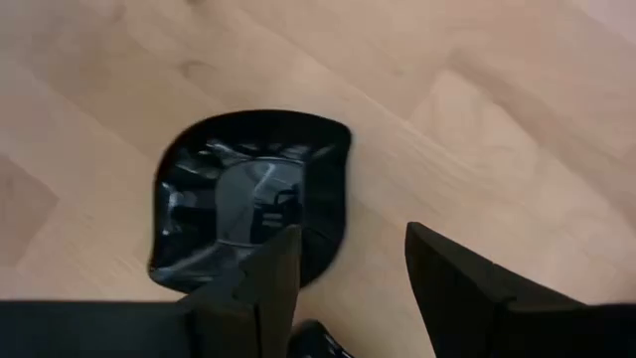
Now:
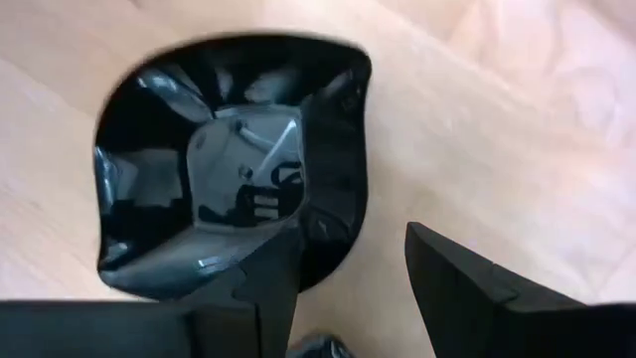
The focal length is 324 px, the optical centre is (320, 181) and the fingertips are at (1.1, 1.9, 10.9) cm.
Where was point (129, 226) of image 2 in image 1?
[176, 237]
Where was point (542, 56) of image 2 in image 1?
[470, 134]
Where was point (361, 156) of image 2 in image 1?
[342, 197]
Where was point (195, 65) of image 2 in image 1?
[235, 129]
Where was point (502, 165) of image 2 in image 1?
[442, 206]
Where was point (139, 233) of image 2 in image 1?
[181, 243]
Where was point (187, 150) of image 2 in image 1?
[217, 184]
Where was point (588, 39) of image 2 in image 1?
[499, 126]
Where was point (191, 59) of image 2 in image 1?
[233, 125]
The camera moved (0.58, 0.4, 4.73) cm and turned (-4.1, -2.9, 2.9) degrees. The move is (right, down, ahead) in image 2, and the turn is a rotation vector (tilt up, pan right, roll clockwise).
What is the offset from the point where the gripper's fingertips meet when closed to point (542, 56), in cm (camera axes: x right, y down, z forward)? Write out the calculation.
In image 1: (470, 134)
Lens distortion: small
Without the rotation = (470, 134) rotated by (4.1, 2.9, -2.9) degrees = (489, 100)
Parallax in x = 489 − 542 = -53 px
Pixels from centre = 489 − 320 = 169 px
Depth = (focal length × move right − pixels from centre × move ahead) / parallax = (324 × 0.58 − 169 × 4.73) / (-53) = (187.92 − 799.37) / (-53) = -611.45 / (-53) = 11.5 cm
Right of the camera = (x − centre x) × depth / focal length = (542 − 320) × 11.5 / 324 = 7.9 cm
Down from the camera = (y − centre y) × depth / focal length = (56 − 181) × 11.5 / 324 = -4.4 cm
Offset = (right, down, depth) − fingertips = (7.9, -4.4, 11.5) − (1.1, 1.9, 10.9) = (6.8, -6.3, 0.6) cm
Between the fingers? no
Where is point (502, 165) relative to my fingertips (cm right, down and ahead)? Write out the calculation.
In image 1: (442, 206)
Lens distortion: small
Without the rotation = (442, 206) rotated by (4.1, 2.9, -2.9) degrees = (461, 176)
Parallax in x = 461 − 502 = -41 px
Pixels from centre = 461 − 320 = 141 px
Depth = (focal length × move right − pixels from centre × move ahead) / parallax = (324 × 0.58 − 141 × 4.73) / (-41) = (187.92 − 666.93) / (-41) = -479.01 / (-41) = 11.7 cm
Right of the camera = (x − centre x) × depth / focal length = (502 − 320) × 11.7 / 324 = 6.6 cm
Down from the camera = (y − centre y) × depth / focal length = (165 − 181) × 11.7 / 324 = -0.6 cm
Offset = (right, down, depth) − fingertips = (6.6, -0.6, 11.7) − (1.1, 1.9, 10.9) = (5.5, -2.5, 0.8) cm
Between the fingers? no
